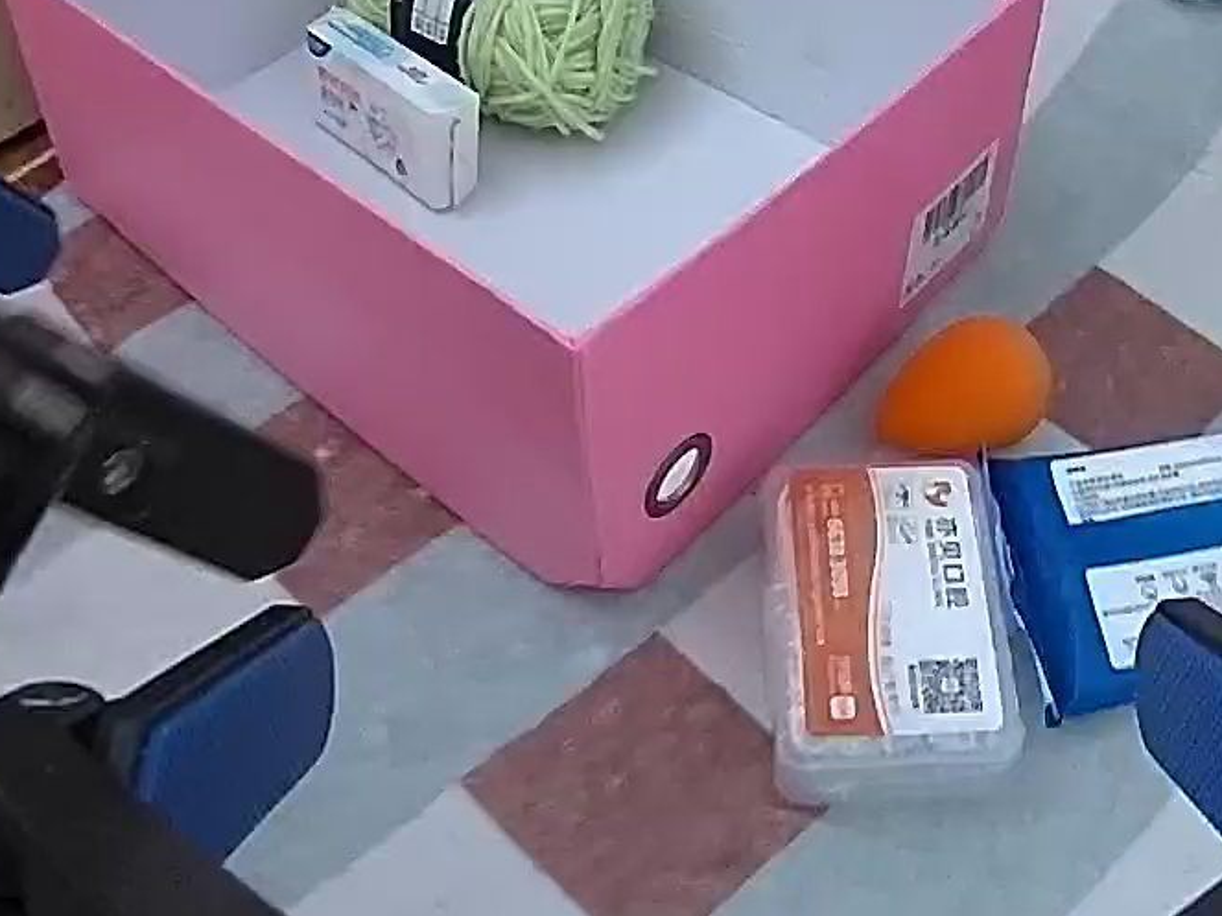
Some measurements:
Between the orange sponge located at (x=972, y=393) and the pink box located at (x=592, y=351), the lens is nearest to the pink box.
The width of the orange sponge located at (x=972, y=393) is 5.1 cm.
Straight-line distance, the pink box located at (x=592, y=351) to the orange sponge located at (x=972, y=393): 14.0 cm.
